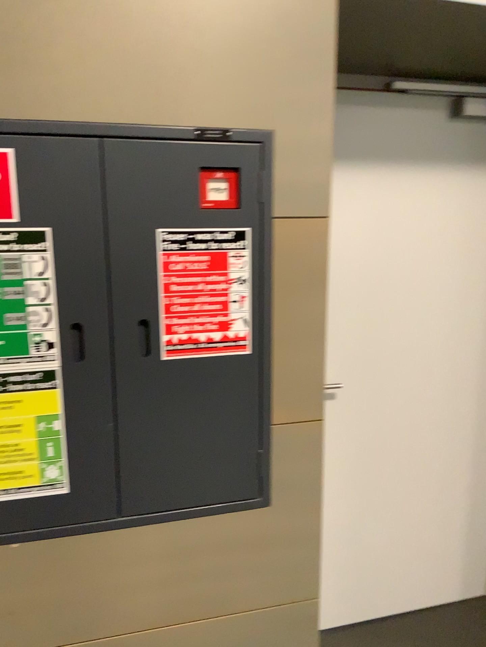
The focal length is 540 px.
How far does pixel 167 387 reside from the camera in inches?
48.9

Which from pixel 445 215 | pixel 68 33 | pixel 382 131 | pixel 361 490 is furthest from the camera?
pixel 361 490

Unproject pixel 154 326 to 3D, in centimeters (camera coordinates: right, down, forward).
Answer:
(-20, 2, 120)

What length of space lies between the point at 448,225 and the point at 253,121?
1.03 metres

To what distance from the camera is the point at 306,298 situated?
1263 millimetres

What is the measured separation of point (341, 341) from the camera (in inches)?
74.6

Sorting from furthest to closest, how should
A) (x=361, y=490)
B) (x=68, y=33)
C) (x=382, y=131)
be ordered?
(x=361, y=490) → (x=382, y=131) → (x=68, y=33)

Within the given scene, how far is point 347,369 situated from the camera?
1918 millimetres

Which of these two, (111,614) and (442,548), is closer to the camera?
(111,614)

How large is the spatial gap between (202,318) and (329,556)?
1283mm

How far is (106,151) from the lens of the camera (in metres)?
1.12

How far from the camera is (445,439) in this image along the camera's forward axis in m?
2.10

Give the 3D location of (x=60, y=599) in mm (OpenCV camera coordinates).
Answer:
(-429, 670, 1274)

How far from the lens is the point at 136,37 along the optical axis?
1088 millimetres

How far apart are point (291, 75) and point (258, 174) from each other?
23cm

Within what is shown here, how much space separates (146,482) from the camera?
127 centimetres

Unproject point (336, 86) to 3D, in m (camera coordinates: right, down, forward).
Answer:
(0.30, -0.73, 1.71)

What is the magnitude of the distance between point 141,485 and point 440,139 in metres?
1.49

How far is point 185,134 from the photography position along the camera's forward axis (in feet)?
3.75

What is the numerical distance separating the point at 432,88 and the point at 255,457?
4.41 feet

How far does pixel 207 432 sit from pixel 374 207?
1.01m

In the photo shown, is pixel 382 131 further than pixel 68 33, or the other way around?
pixel 382 131
